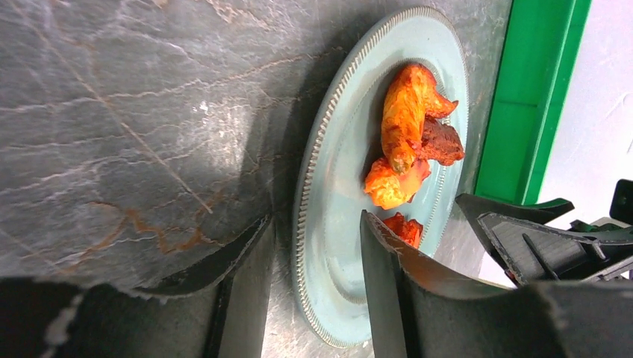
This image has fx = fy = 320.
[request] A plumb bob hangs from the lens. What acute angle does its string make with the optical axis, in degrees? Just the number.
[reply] 52
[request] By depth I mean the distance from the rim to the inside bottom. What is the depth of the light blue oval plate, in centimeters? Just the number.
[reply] 1.5
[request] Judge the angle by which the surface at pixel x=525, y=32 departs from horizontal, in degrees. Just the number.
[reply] 81
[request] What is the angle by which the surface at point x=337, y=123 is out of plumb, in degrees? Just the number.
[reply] 75
